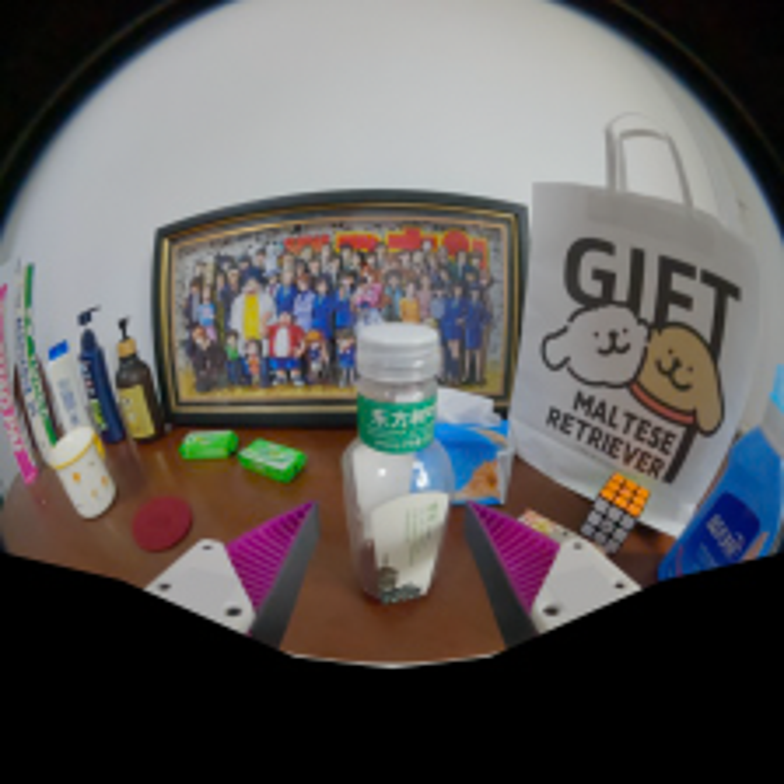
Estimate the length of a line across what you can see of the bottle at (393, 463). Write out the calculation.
Physical size: about 5.7 cm
Edges: (344, 463), (449, 463)
Size in the image = 449 - 344 = 105 px
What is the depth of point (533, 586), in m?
0.073
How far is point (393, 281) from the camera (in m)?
0.408
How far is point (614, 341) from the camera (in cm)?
24.0
